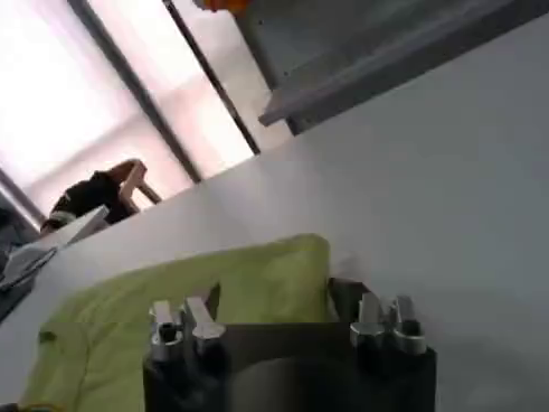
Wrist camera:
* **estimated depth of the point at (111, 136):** 1997 millimetres
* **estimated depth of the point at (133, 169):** 1675 millimetres
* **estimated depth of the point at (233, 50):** 1590 millimetres
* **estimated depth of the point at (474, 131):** 309 millimetres
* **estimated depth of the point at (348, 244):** 275 millimetres
